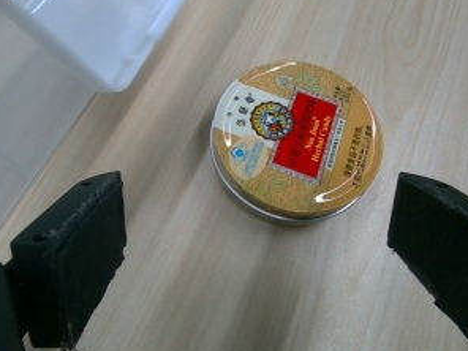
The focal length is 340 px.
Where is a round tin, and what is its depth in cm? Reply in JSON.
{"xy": [298, 141], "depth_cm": 13.8}
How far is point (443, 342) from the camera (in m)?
0.135
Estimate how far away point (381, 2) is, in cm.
20.4
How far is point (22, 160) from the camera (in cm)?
15.3
